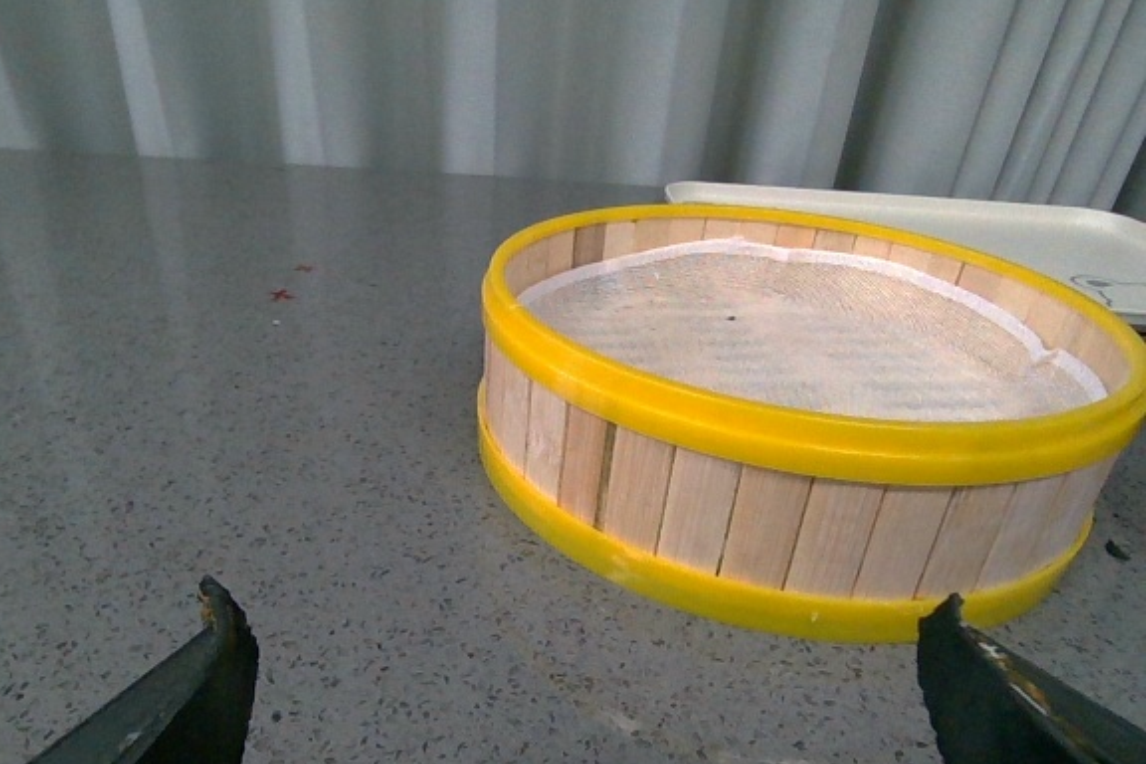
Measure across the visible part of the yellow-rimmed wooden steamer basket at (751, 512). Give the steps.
Actual size ≈ 18.1 cm
Edges: (485, 371), (1107, 475)
Apparent size = √((1107 − 485)² + (475 − 371)²) = 631 px
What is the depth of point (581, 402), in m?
0.216
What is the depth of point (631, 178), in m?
0.725
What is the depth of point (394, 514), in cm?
25.9
